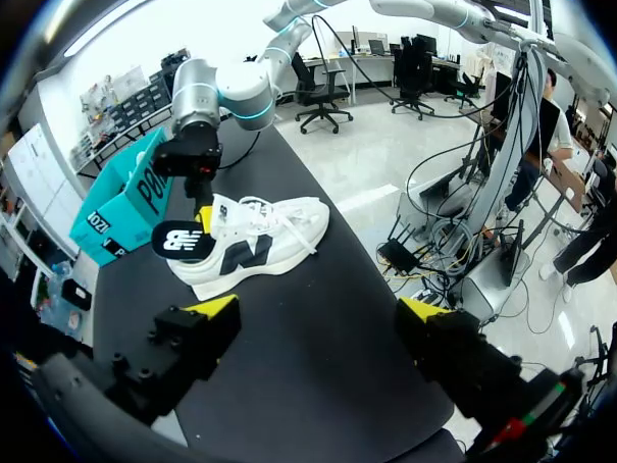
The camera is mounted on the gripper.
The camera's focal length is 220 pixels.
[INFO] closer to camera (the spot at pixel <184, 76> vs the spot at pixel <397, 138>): spot at pixel <184, 76>
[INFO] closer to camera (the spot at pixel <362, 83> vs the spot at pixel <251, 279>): spot at pixel <251, 279>
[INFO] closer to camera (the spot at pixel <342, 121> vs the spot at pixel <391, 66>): spot at pixel <342, 121>
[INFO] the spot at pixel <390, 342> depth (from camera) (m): 0.3
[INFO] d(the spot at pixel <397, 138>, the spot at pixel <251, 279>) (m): 2.2
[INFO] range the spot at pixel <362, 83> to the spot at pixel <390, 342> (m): 3.9
